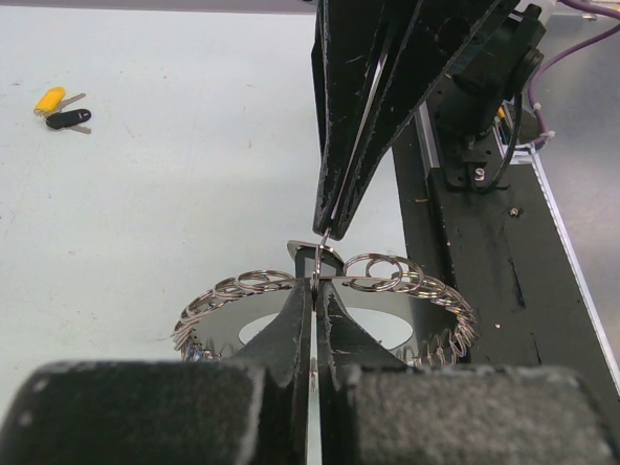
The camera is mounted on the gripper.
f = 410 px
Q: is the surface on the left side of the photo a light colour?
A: yes, it's a whitish surface.
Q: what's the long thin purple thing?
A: it looks like a cable.
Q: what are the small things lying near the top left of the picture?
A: two keys with coloured tags
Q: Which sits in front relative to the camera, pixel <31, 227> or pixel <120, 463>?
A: pixel <120, 463>
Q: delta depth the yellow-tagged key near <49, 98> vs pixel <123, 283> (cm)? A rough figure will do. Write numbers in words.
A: twelve centimetres
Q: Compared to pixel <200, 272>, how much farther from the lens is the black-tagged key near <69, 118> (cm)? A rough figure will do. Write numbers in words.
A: ten centimetres
